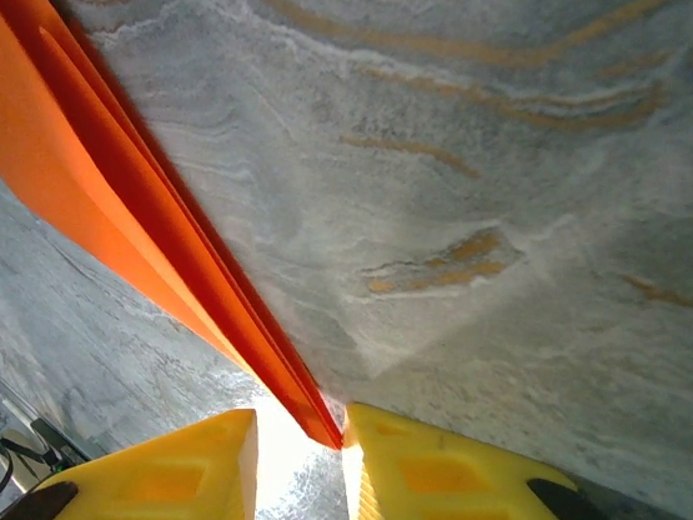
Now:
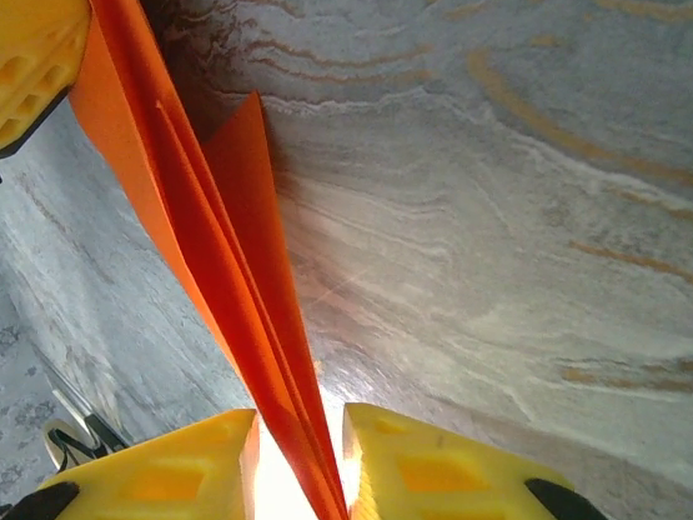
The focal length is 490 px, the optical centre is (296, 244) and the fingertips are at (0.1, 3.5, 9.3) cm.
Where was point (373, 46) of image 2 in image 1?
out of view
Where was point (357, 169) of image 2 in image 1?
[162, 98]
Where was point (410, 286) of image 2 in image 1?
[232, 219]
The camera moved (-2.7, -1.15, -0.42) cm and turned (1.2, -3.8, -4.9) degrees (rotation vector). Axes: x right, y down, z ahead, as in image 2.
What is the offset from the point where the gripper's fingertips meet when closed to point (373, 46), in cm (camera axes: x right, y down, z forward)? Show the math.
In image 1: out of view, so can't triangulate
Depth ≈ 7.8 cm
Right of the camera = (x − centre x) × depth / focal length = (373 − 296) × 7.8 / 490 = 1.2 cm
Down from the camera = (y − centre y) × depth / focal length = (46 − 244) × 7.8 / 490 = -3.2 cm
From the fingertips = (right, down, depth) − fingertips = (1.2, -3.2, 7.8) − (0.1, 3.5, 9.3) = (1.1, -6.7, -1.5) cm
Between the fingers? no
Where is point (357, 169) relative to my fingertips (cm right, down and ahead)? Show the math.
In image 1: (162, 98)
Lens distortion: small
Without the rotation = (162, 98) rotated by (-1.2, 3.8, 4.9) degrees = (209, 102)
Disparity in x = 209 − 357 = -148 px
Pixels from centre = 209 − 296 = -87 px
Depth = (focal length × move right − pixels from centre × move ahead) / disparity = (490 × (-2.7) − (-87) × (-0.42)) / (-148) = (-1323 − 36.54) / (-148) = -1359.54 / (-148) = 9.2 cm
Right of the camera = (x − centre x) × depth / focal length = (357 − 296) × 9.2 / 490 = 1.1 cm
Down from the camera = (y − centre y) × depth / focal length = (169 − 244) × 9.2 / 490 = -1.4 cm
From the fingertips = (right, down, depth) − fingertips = (1.1, -1.4, 9.2) − (0.1, 3.5, 9.3) = (1.0, -4.9, -0.1) cm
Between the fingers? no
